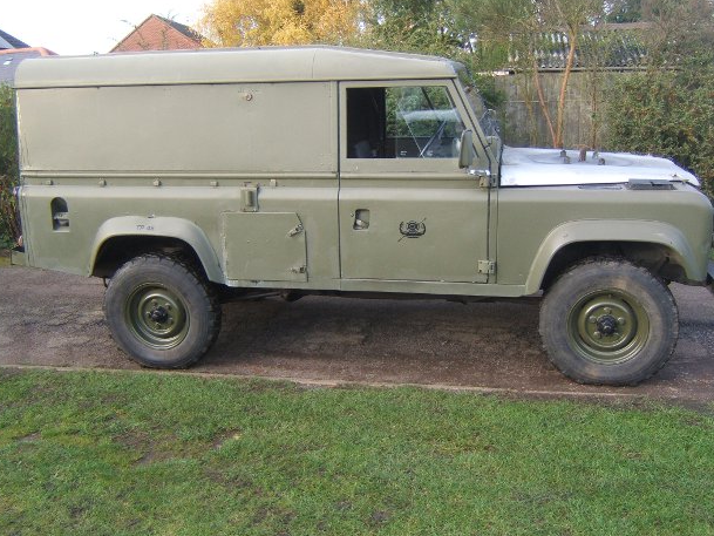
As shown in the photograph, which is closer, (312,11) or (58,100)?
(58,100)

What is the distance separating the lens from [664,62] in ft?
31.3

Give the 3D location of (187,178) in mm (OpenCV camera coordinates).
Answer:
(-1276, -669, 5570)

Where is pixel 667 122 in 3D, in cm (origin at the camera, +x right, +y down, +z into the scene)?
(383, -179, 920)

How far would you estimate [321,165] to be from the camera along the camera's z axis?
5.39 meters

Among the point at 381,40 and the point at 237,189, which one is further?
the point at 381,40

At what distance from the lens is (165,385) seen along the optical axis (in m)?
5.40

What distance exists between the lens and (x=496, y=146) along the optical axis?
17.3 feet

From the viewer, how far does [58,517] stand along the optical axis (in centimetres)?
366

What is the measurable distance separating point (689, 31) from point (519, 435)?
7238 millimetres

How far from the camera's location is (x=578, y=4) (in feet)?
31.2

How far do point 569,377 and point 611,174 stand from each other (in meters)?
1.47

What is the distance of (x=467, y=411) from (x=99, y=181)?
3.25 metres

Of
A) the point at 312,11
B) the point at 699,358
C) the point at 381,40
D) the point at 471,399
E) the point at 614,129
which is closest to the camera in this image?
the point at 471,399

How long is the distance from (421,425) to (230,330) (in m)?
2.81

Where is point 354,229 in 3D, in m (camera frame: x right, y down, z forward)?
(-0.02, -0.28, 5.40)

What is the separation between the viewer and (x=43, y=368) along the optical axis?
5.77 m

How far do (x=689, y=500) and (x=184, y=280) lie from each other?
3.70m

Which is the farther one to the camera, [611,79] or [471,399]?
[611,79]

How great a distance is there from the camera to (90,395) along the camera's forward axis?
518 cm

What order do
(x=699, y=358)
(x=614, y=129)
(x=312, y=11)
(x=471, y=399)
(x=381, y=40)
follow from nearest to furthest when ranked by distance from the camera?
(x=471, y=399), (x=699, y=358), (x=614, y=129), (x=381, y=40), (x=312, y=11)

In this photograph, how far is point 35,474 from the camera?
408 cm

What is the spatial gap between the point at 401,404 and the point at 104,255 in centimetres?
272
